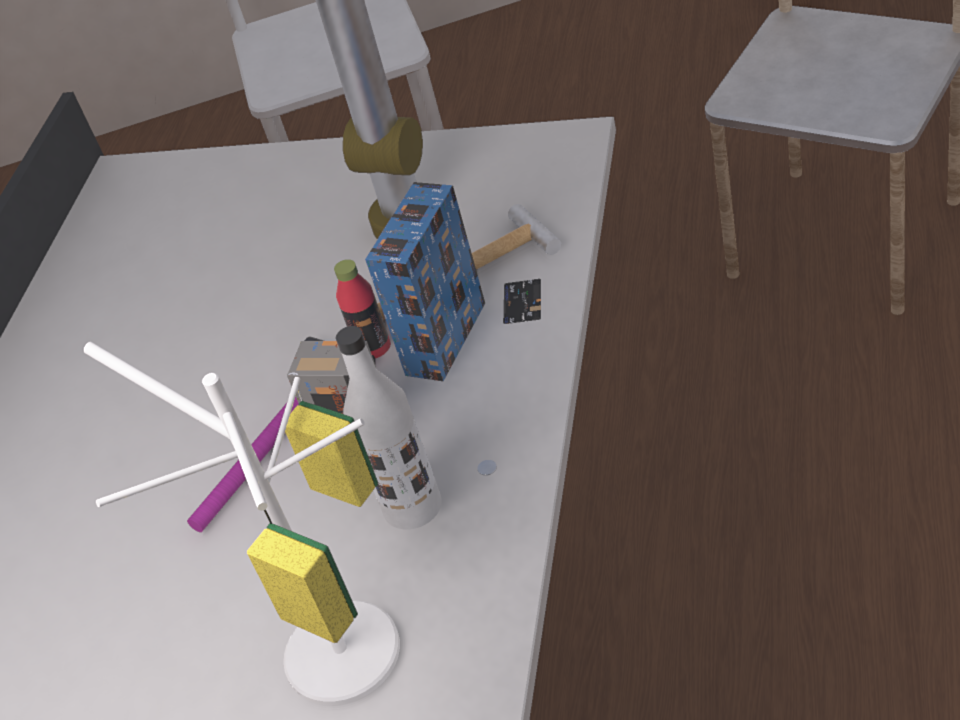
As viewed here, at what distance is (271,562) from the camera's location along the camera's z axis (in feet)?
4.046

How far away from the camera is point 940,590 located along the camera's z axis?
2.536 m

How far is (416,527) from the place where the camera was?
1754 mm

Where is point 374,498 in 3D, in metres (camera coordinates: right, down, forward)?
(-0.134, 0.176, 1.804)

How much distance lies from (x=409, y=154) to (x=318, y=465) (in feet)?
2.264

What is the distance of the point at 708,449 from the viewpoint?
2.878 meters

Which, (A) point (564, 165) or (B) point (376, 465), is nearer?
(B) point (376, 465)

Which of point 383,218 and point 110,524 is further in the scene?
point 383,218

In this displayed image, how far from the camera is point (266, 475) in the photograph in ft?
4.653

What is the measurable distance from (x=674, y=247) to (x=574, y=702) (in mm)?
1228

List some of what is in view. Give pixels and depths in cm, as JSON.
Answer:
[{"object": "sponge", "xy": [335, 461], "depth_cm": 149.6}]

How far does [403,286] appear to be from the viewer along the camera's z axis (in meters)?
1.815

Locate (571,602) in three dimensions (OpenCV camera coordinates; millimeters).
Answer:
(173, 459, 2681)

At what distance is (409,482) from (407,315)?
0.843ft

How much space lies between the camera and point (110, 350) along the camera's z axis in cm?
212.3

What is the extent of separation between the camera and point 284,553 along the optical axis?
1.236 m

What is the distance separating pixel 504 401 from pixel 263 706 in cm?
51.3

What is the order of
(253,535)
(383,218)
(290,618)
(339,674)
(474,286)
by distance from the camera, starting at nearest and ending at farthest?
(290,618)
(339,674)
(253,535)
(474,286)
(383,218)
